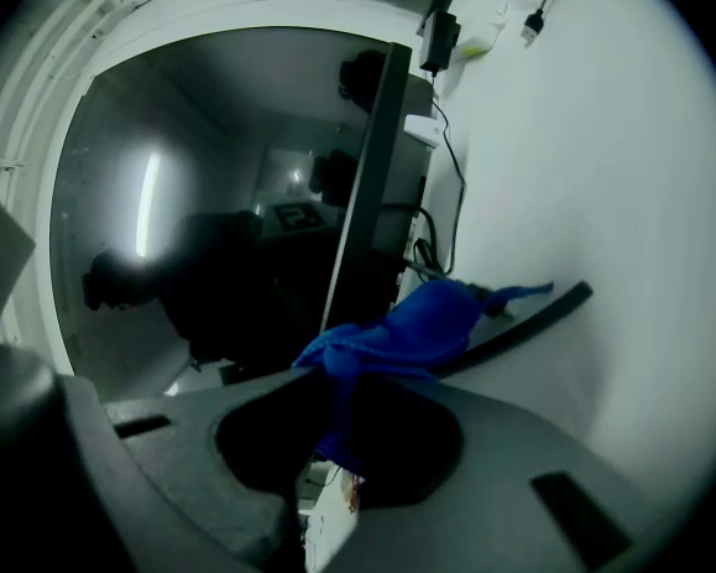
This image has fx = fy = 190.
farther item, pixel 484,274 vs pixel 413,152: pixel 413,152
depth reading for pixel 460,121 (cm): 17.8
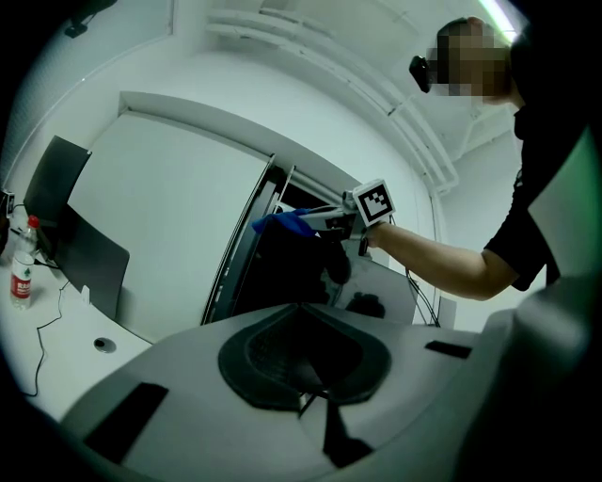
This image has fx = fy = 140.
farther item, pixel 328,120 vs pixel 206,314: pixel 328,120
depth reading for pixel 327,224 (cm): 27.4
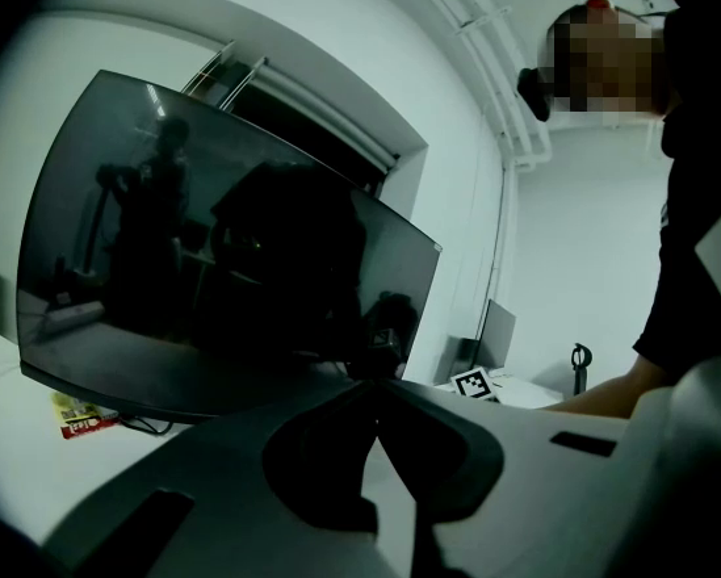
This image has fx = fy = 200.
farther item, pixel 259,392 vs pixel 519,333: pixel 519,333
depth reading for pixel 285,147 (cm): 20.1
